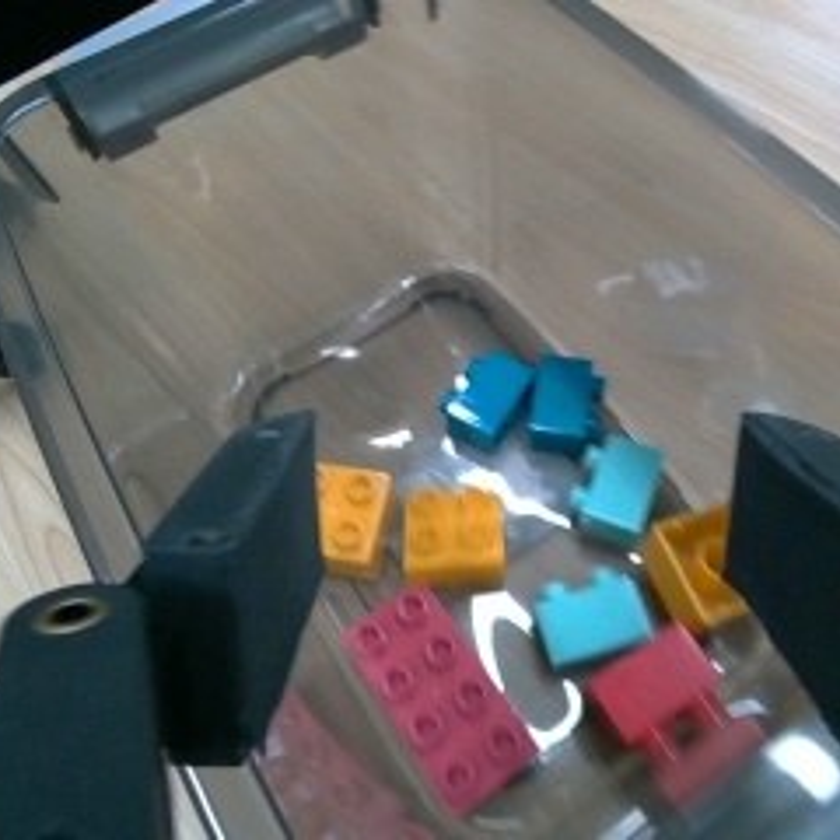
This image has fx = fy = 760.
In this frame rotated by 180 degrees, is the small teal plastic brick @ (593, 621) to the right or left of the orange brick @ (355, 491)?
Left.

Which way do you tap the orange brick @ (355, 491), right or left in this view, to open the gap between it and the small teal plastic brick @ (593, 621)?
Left.

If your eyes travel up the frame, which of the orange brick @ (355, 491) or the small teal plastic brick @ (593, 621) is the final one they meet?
The orange brick.

